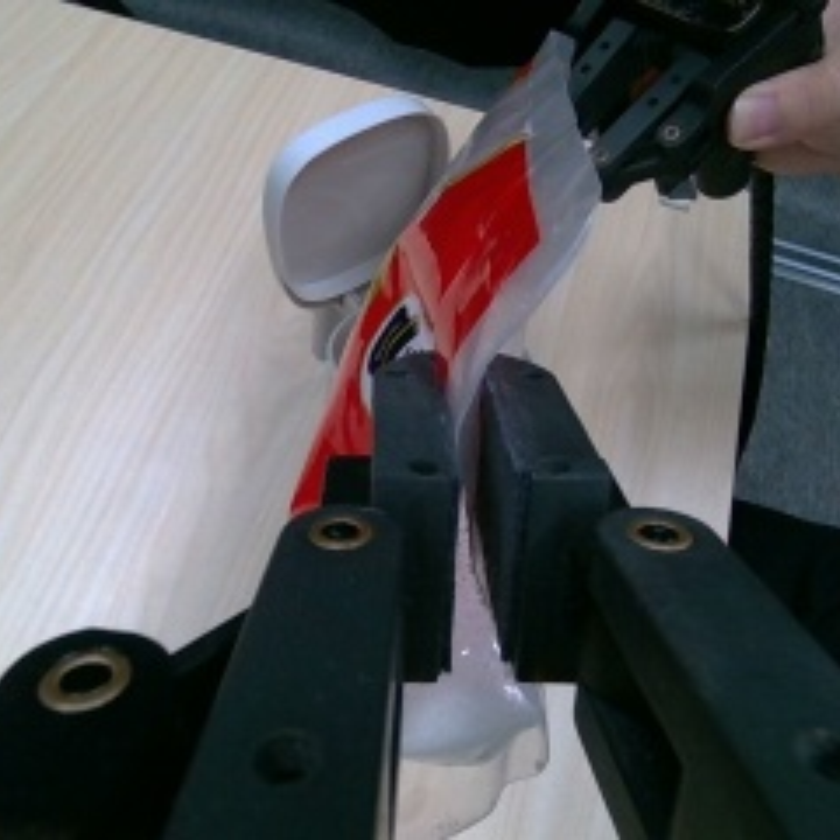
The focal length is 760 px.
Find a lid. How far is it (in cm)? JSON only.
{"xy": [355, 173], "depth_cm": 27.4}
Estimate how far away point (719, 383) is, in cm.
42.9
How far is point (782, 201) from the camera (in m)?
1.354
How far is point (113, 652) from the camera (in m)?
0.063
